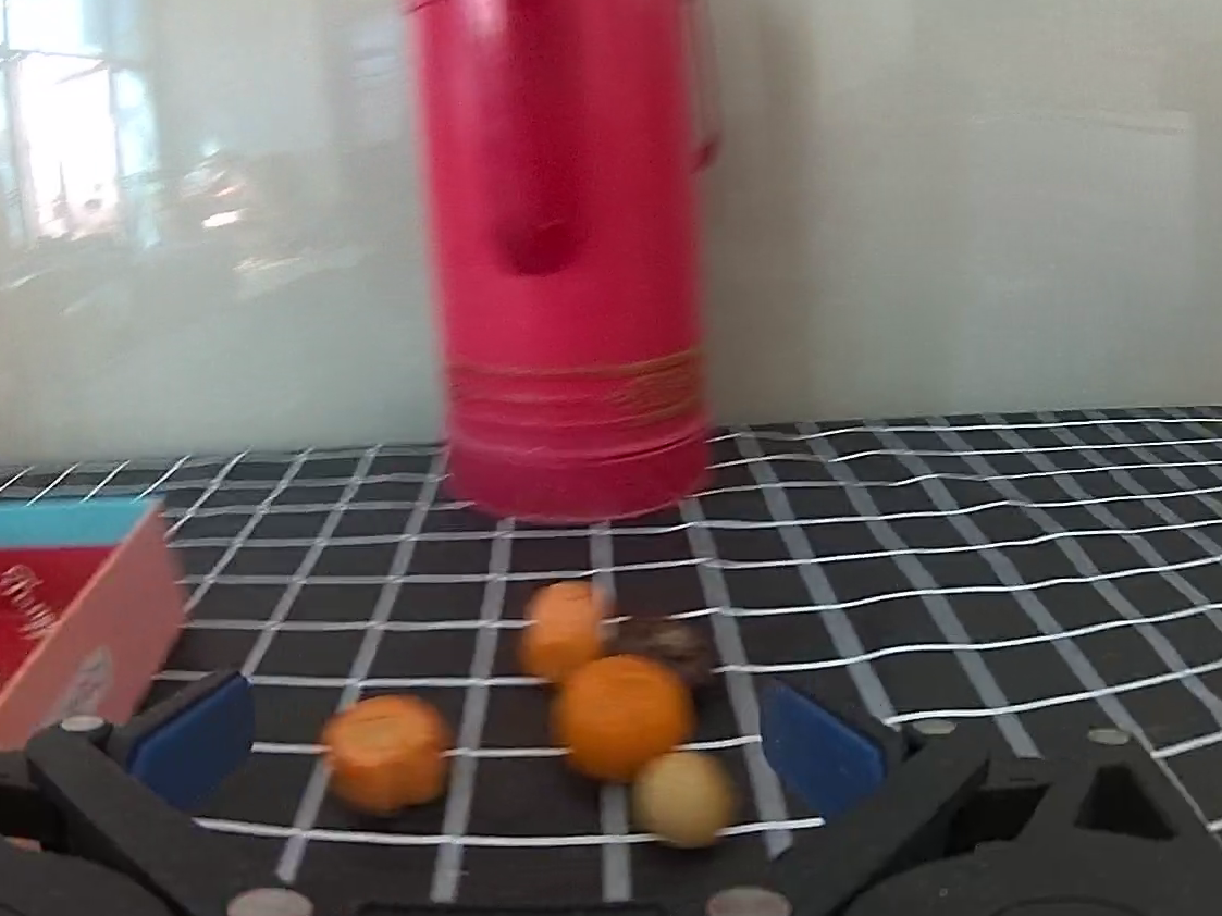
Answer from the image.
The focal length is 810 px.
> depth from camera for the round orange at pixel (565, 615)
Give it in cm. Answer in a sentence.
The range from the camera to the round orange at pixel (565, 615) is 27.7 cm.
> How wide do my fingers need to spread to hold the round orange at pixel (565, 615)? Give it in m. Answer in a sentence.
The round orange at pixel (565, 615) measures 0.027 m across.
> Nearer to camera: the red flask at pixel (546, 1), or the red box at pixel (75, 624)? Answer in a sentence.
From the camera's viewpoint, the closer of the red flask at pixel (546, 1) and the red box at pixel (75, 624) is the red box.
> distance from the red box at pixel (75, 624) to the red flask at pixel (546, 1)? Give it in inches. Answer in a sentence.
The straight-line distance between the red box at pixel (75, 624) and the red flask at pixel (546, 1) is 11.8 in.
